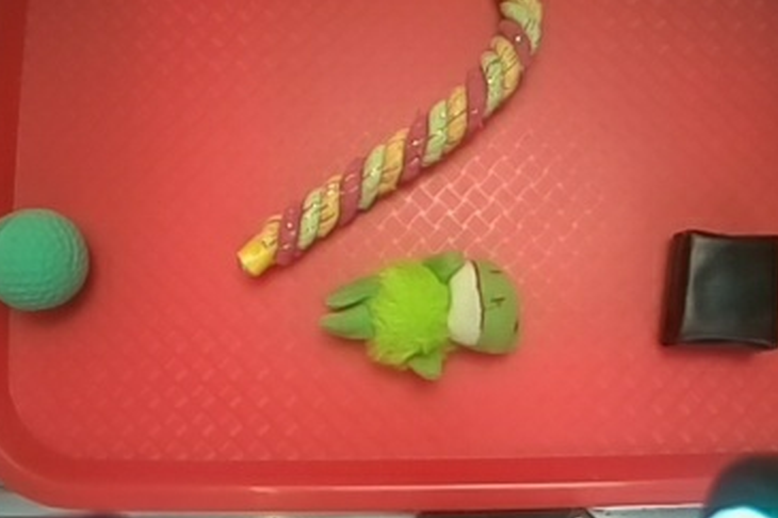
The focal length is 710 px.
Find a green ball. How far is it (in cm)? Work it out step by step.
Position in the image: (35, 254)
Edges: (34, 209), (34, 310)
Size in the image = 310 − 209 = 101 px
Actual size ≈ 4.1 cm
Depth = focal length × actual size ÷ size in the image = 710 × 4.1 ÷ 101 = 28.8 cm
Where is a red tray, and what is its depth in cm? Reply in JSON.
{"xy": [218, 3], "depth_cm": 31.9}
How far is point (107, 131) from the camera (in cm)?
31.3
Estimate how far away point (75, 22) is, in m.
0.32
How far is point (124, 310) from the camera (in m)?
0.30
